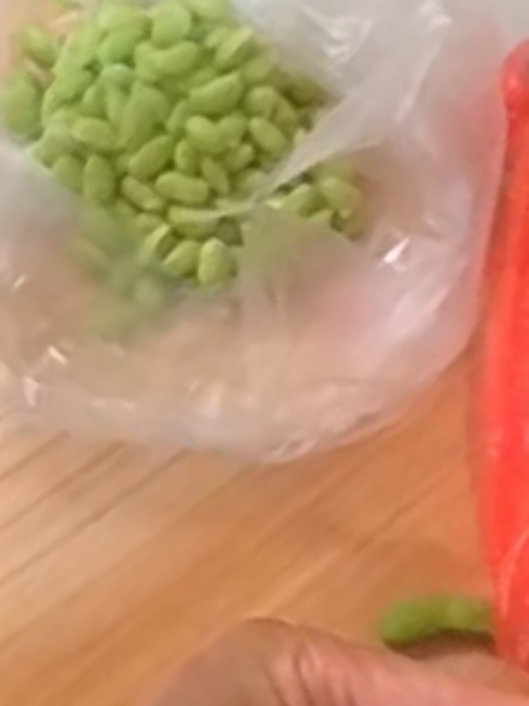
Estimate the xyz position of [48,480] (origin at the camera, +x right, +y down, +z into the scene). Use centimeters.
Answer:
(-6.3, 3.8, 39.4)

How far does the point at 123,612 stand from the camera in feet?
1.250

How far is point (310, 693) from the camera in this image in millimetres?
309

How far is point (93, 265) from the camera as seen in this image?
0.404m

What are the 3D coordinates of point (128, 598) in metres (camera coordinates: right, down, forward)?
(-0.039, 0.070, 0.382)

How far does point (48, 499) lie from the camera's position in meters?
0.392

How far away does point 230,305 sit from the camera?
1.338ft

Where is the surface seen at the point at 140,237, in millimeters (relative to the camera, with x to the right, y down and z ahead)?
(-37, -35, 408)

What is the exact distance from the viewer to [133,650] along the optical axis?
1.232 feet

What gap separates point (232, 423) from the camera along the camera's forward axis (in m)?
0.383

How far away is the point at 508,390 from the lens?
1.184 feet

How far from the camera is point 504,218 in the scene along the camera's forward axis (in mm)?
370
